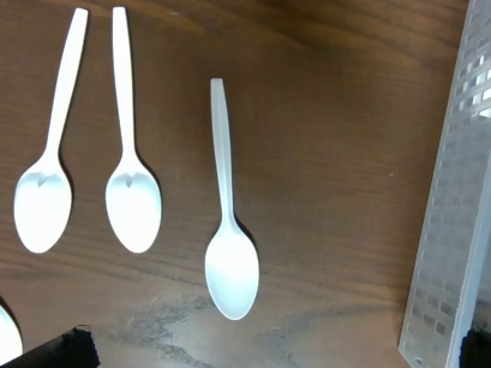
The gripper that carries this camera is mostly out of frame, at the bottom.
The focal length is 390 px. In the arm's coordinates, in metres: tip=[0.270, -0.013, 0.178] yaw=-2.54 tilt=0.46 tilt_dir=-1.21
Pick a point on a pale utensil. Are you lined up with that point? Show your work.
Pale utensil: at (232, 273)
Going straight down, the gripper lands at: (242, 257)
Gap right in the picture ≈ -0.007 m
Gap up in the picture ≈ -0.012 m
Picture right, in the arm's axes = (cos(yaw), sin(yaw)) = (cos(-2.54), sin(-2.54)) = (-0.824, -0.566)
Picture up, in the arm's axes = (-sin(yaw), cos(yaw)) = (0.566, -0.824)
Move = gap right × picture right + gap up × picture up = -0.007 × (-0.824, -0.566) + (-0.012) × (0.566, -0.824) = (-0.001, 0.014) m
New position = tip + move = (0.270, -0.013) + (-0.001, 0.014) = (0.269, 0.001) m
Length of the move = √((-0.001)² + 0.014²) = 0.014 m
Lined up (within 0.02 m)? 0.014 < 0.02, so yes
